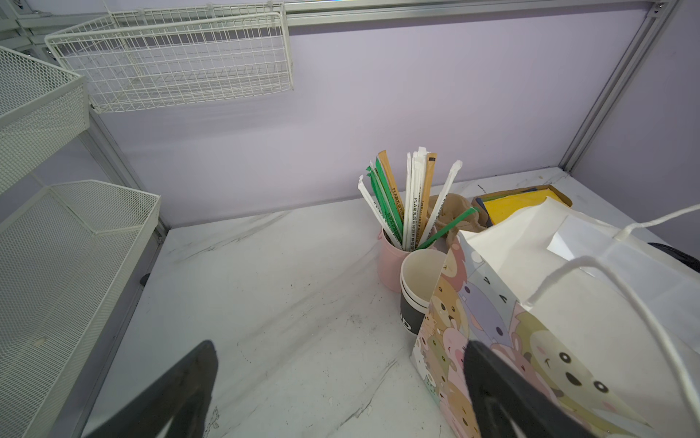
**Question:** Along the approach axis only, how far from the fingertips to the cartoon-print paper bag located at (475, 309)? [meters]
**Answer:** 0.086 m.

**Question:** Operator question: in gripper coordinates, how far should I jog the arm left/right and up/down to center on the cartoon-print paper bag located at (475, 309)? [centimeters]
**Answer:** Right: 10.8 cm and down: 6.9 cm.

